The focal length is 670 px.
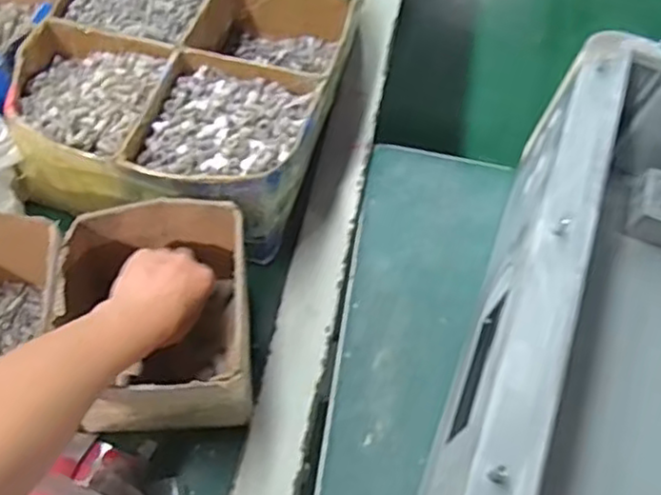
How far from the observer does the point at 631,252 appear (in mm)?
658

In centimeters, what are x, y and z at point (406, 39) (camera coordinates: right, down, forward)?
(20.6, -57.3, 182.2)

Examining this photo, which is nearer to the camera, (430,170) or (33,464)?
(33,464)

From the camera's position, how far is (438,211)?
0.691 m

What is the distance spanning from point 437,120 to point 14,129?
1.158 metres

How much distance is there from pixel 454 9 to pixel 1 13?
1653 mm

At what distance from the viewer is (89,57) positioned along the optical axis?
0.607m

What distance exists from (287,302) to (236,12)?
1.036 feet

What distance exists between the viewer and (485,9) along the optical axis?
6.765 ft

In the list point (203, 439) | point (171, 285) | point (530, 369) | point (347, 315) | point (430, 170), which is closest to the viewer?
point (530, 369)

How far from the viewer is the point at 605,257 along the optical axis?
2.130 ft

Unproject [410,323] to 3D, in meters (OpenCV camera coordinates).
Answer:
(0.071, 0.066, 0.625)

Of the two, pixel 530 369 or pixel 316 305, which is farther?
pixel 316 305

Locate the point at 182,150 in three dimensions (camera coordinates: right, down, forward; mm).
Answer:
(-125, -82, 556)

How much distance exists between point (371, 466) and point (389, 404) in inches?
2.08

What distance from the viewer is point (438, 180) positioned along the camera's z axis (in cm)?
71.0

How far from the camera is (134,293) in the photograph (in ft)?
1.557

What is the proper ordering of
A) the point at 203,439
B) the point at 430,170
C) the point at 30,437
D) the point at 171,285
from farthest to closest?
the point at 430,170 > the point at 203,439 > the point at 171,285 > the point at 30,437

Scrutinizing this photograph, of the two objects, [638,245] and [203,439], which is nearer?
[203,439]

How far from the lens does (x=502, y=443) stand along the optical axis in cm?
41.2

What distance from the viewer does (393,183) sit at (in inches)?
27.63

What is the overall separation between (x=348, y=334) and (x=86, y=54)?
0.360 meters

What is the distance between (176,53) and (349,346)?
0.988 feet
